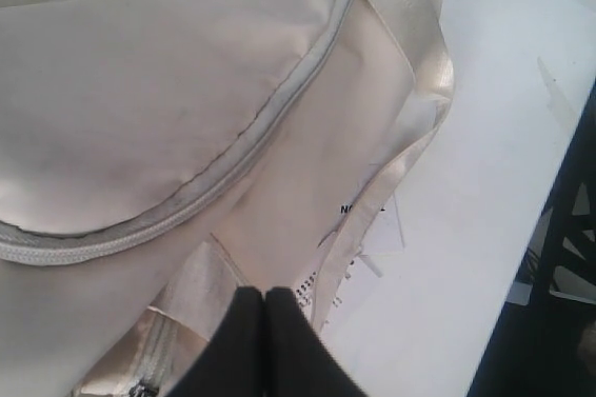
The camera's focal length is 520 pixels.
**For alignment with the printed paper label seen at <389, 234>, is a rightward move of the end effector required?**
Yep.

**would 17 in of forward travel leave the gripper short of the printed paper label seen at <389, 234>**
Nope.

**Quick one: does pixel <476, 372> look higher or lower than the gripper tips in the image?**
Lower.

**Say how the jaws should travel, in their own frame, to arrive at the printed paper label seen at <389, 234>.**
Right by 3.6 in, down by 3.5 in, forward by 9.2 in.

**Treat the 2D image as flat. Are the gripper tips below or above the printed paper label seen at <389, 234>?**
Below.

